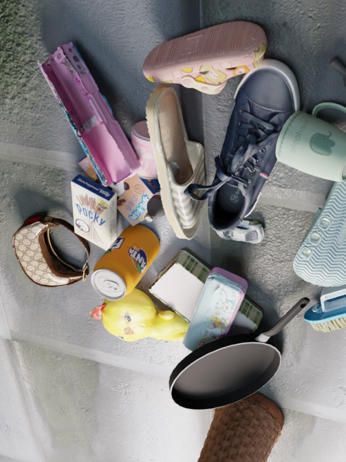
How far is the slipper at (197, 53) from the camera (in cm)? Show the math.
Edge pixels: (144, 77), (266, 37)
Real size across the line of sight ≈ 18.9 cm
Size in pixels = √((266 − 144)² + (77 − 37)²) = 128 px
Focal length ≈ 630 px
Distance from the camera = focal length × real size ÷ size in pixels = 630 × 18.9 ÷ 128 = 93.0 cm
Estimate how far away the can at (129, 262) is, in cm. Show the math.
Edge pixels: (153, 231), (99, 294)
Real size across the line of sight ≈ 15.0 cm
Size in pixels = √((153 − 99)² + (294 − 231)²) = 83 px
Distance from the camera = focal length × real size ÷ size in pixels = 630 × 15.0 ÷ 83 = 113.9 cm
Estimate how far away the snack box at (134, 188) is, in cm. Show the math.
Edge pixels: (86, 156), (142, 221)
Real size across the line of sight ≈ 15.1 cm
Size in pixels = √((142 − 86)² + (221 − 156)²) = 86 px
Distance from the camera = focal length × real size ÷ size in pixels = 630 × 15.1 ÷ 86 = 110.6 cm
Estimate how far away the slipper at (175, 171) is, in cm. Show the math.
Edge pixels: (164, 84), (193, 238)
Real size across the line of sight ≈ 25.1 cm
Size in pixels = √((193 − 164)² + (238 − 84)²) = 157 px
Distance from the camera = focal length × real size ÷ size in pixels = 630 × 25.1 ÷ 157 = 100.7 cm
